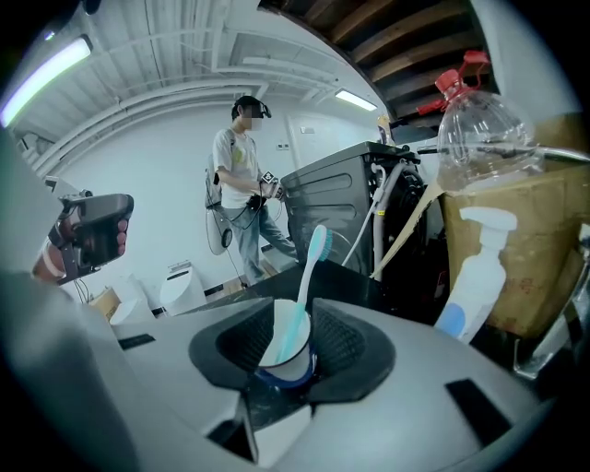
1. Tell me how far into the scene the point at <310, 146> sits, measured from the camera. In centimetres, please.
227 cm
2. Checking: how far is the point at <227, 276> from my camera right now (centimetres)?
192 cm
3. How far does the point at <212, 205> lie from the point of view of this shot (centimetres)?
97 cm
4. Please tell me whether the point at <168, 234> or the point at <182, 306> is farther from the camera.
the point at <168, 234>
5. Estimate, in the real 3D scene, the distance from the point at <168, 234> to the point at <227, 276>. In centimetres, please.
101 cm
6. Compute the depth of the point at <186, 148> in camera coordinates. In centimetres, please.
144 cm
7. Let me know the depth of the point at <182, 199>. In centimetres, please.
153 cm
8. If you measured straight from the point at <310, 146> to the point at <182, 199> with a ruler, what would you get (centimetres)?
221 cm
